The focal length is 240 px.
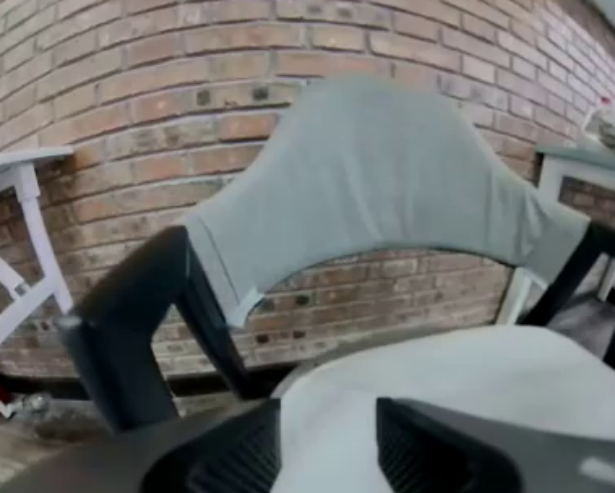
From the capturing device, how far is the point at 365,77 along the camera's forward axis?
0.327m

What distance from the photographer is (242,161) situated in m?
0.494

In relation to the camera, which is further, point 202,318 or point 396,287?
point 396,287

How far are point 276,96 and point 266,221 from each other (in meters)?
0.334

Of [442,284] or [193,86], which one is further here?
[442,284]

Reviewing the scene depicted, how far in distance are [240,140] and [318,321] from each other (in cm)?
49.3

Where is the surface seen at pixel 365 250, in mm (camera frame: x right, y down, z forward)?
(91, 5, 377)

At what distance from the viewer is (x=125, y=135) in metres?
0.435

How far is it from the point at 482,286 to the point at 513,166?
410 mm

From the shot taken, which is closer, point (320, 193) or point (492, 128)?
point (320, 193)

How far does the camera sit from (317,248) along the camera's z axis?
0.332 m

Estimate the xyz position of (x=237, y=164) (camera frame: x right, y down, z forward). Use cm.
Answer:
(-14.3, -16.9, 49.5)

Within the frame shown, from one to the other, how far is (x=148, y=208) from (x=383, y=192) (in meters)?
0.476

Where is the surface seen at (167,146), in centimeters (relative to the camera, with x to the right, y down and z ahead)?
(-28.2, -20.7, 45.9)

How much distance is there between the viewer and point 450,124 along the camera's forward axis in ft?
1.097

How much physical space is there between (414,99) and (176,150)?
44.4 cm

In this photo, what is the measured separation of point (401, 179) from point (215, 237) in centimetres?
28.1

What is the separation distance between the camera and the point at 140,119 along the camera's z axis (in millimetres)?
430

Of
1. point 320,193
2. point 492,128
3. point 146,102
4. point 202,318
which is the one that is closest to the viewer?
point 202,318

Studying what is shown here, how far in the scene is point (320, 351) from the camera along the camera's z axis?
2.316 ft

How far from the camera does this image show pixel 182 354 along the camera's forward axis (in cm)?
63.2

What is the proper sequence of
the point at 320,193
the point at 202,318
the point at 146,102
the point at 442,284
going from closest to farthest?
the point at 202,318 < the point at 320,193 < the point at 146,102 < the point at 442,284

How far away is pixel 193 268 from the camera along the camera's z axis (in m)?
0.164
